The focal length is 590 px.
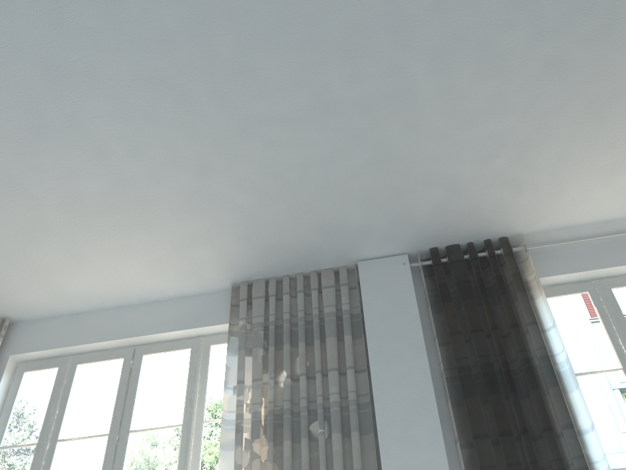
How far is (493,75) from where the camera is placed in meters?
3.25

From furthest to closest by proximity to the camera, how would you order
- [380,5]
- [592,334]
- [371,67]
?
1. [592,334]
2. [371,67]
3. [380,5]

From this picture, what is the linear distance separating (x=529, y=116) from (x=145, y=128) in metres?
2.26

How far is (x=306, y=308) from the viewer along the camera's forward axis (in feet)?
14.1

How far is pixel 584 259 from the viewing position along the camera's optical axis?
4145 millimetres

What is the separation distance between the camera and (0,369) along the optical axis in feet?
14.8

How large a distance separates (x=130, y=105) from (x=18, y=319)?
2445mm

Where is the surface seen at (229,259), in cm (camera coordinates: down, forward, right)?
(18, 432, -61)

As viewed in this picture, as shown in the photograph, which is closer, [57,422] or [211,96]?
[211,96]

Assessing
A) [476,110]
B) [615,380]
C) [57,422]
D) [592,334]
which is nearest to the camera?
[476,110]

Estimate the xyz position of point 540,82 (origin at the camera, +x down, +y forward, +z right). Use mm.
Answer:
(-857, 3295, 1278)

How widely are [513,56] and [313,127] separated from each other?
117 centimetres

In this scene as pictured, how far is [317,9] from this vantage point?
293 cm

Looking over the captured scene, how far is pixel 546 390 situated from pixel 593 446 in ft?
1.29

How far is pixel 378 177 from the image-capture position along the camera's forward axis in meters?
3.78

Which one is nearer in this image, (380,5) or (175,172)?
(380,5)

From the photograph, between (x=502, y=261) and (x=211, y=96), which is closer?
(x=211, y=96)

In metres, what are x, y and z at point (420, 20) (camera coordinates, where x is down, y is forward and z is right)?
(-1.09, 2.99, 0.55)

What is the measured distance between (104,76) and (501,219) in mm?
2731

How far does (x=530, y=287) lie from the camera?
13.3 feet

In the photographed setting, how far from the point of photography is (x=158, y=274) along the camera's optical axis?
441 cm

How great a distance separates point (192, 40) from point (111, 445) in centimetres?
274

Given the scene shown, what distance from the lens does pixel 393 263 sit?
4303 mm
